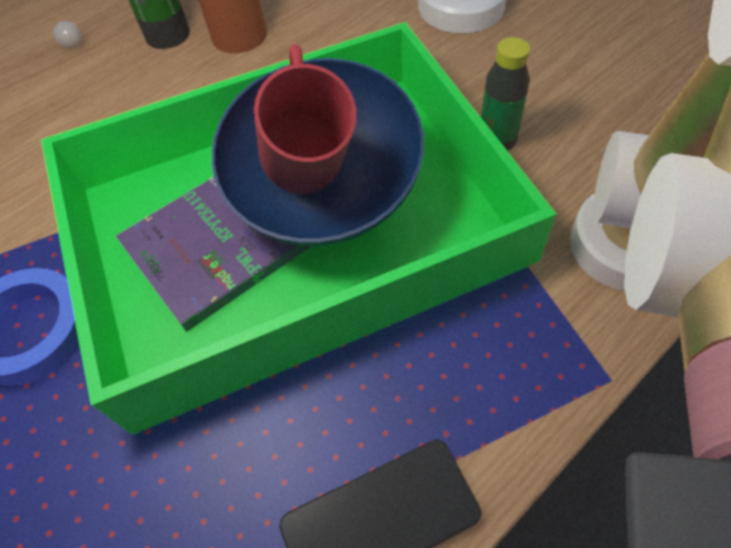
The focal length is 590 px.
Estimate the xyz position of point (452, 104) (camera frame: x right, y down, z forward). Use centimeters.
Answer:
(8.9, -17.3, 59.5)

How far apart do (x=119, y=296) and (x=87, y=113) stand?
0.28 metres

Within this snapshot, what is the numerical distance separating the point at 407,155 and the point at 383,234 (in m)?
0.08

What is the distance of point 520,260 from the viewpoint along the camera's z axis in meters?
0.55

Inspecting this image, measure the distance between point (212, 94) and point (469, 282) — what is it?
0.33 m

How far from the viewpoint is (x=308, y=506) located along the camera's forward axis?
453 millimetres

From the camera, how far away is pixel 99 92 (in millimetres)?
735

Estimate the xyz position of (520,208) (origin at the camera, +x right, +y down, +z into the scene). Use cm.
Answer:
(14.4, -6.0, 54.1)

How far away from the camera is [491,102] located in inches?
23.32

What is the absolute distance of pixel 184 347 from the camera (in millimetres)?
538

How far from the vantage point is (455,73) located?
715 mm

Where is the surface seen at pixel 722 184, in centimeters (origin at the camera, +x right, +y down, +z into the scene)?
(15.8, -3.9, 25.7)

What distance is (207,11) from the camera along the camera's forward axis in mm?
718

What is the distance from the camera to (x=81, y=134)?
1.942ft

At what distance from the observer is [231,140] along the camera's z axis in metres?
0.58

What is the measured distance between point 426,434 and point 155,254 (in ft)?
1.01

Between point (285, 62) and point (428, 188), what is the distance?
0.669ft
